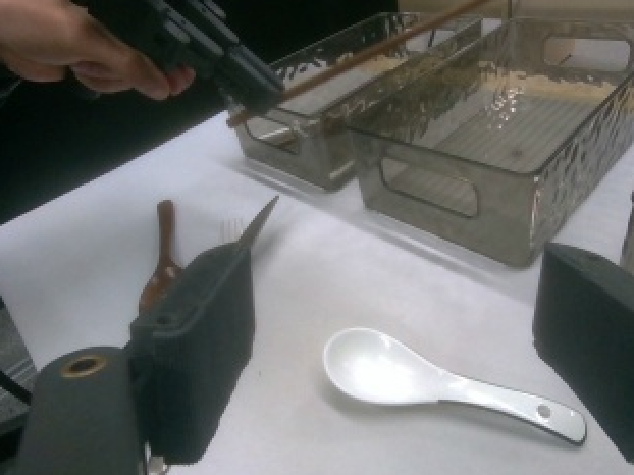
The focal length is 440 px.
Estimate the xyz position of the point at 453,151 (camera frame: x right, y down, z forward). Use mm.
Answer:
(129, -80, 408)

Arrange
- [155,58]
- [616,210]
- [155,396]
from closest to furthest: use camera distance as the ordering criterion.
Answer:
[155,396] → [155,58] → [616,210]

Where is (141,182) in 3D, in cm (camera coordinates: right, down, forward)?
(-19.5, -6.2, 51.3)

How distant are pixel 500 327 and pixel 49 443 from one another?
249 millimetres

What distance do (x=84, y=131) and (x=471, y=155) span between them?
113.6cm

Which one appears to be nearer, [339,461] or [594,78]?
[339,461]

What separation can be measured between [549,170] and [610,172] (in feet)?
0.435

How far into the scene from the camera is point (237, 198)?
17.30 inches

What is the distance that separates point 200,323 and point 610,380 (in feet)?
0.237

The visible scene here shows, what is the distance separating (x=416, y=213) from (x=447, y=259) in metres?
0.044

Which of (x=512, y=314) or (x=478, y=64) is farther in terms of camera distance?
(x=478, y=64)

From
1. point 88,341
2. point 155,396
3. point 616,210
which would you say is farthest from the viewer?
point 88,341

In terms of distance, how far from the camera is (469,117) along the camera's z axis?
1.462ft

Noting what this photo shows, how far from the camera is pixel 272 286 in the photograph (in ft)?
1.092

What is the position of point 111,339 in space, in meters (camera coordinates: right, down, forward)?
(-0.149, 0.074, 0.334)

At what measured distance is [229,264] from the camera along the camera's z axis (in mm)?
86

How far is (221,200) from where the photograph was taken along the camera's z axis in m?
0.444

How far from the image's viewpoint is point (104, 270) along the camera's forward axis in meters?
0.403

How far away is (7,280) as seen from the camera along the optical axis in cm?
42.7

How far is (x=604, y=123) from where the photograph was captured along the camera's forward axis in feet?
0.939

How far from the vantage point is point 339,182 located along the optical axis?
40.6 centimetres

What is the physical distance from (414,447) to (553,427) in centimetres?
6.7

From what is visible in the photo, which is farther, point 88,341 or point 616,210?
point 88,341
